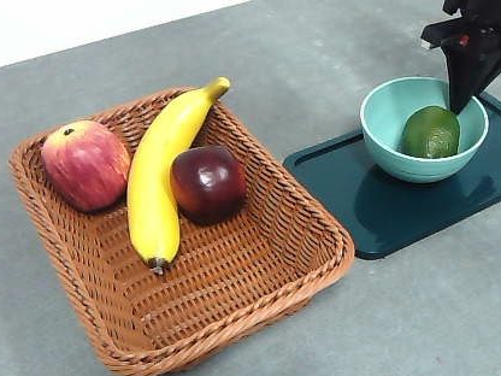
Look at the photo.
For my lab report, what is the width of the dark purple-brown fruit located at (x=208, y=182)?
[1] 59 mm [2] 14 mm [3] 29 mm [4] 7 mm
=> 1
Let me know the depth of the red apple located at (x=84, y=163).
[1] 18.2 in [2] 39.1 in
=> 1
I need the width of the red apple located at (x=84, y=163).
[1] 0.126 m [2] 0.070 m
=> 2
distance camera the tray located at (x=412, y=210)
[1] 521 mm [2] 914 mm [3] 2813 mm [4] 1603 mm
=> 1
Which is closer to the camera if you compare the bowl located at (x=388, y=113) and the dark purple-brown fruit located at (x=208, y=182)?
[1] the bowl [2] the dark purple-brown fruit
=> 2
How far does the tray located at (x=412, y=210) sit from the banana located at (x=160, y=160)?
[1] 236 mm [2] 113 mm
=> 1
